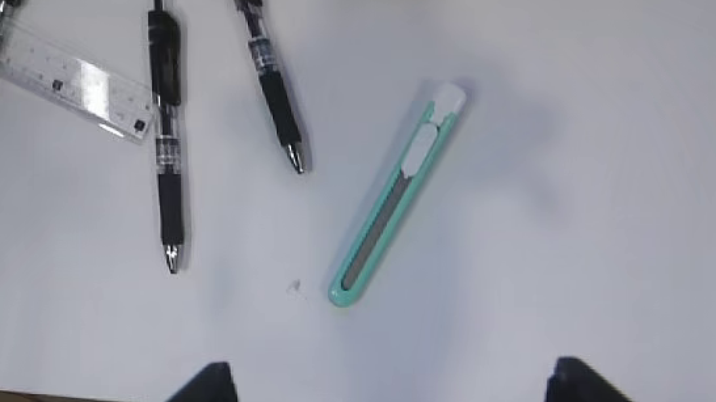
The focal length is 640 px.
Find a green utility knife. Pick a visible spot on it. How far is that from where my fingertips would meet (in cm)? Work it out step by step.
Where the fingertips would meet: at (387, 378), depth ~ 12.1 cm
Green utility knife: at (438, 118), depth ~ 32.2 cm
Ahead = object depth - fingertip depth = 32.2 - 12.1 = 20.1 cm
Right of the fingertips ~ 2.4 cm
Down from the fingertips ~ -8.8 cm
Total distance = sqrt(ahead**2 + right**2 + down**2) = sqrt(20.1**2 + 2.4**2 + (-8.8)**2) = 22.1 cm
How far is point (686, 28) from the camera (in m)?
0.32
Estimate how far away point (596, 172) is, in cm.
32.3
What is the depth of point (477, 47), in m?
0.33
